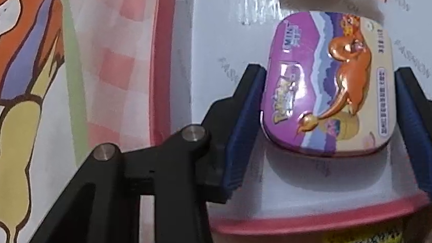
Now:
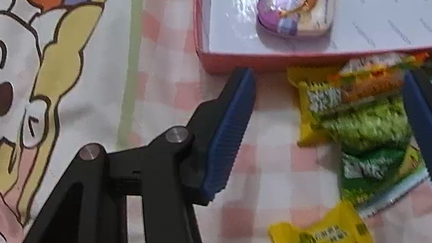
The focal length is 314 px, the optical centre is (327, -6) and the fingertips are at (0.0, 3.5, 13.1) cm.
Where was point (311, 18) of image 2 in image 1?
[359, 125]
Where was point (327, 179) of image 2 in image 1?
out of view
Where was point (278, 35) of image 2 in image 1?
[302, 157]
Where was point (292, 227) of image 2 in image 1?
out of view
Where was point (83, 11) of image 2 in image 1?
[21, 110]
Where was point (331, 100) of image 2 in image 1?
out of view
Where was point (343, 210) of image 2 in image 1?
out of view
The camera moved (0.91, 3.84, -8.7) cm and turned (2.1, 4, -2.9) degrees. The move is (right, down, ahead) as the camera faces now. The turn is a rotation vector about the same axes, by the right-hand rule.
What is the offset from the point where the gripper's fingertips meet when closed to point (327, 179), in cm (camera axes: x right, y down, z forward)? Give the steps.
In image 1: out of view, so can't triangulate
Estimated depth ≈ 14.5 cm
Right of the camera ≈ 0.0 cm
Down from the camera ≈ 9.8 cm
Offset = (right, down, depth) − fingertips = (0.0, 9.8, 14.5) − (0.0, 3.5, 13.1) = (0.0, 6.3, 1.4) cm
Would closing now pinch that exact spot? no
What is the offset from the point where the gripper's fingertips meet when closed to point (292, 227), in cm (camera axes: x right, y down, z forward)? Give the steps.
In image 1: out of view, so can't triangulate
Estimated depth ≈ 11.7 cm
Right of the camera ≈ -1.6 cm
Down from the camera ≈ 11.0 cm
Offset = (right, down, depth) − fingertips = (-1.6, 11.0, 11.7) − (0.0, 3.5, 13.1) = (-1.6, 7.5, -1.4) cm
Would closing now pinch that exact spot? no
